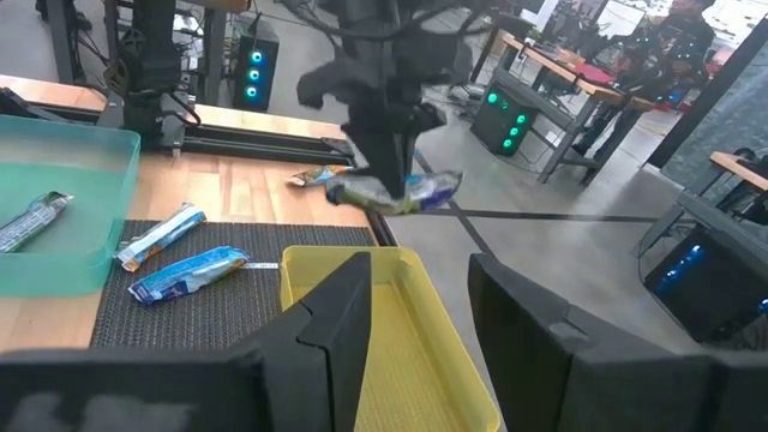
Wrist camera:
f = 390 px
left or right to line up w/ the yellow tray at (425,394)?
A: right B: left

A

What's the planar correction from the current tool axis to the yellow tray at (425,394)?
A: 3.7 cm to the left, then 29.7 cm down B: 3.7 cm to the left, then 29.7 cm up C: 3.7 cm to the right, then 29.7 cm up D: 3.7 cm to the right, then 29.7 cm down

D

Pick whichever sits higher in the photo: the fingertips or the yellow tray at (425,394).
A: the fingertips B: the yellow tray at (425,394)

A

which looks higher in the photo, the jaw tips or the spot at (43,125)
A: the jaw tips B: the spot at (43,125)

B

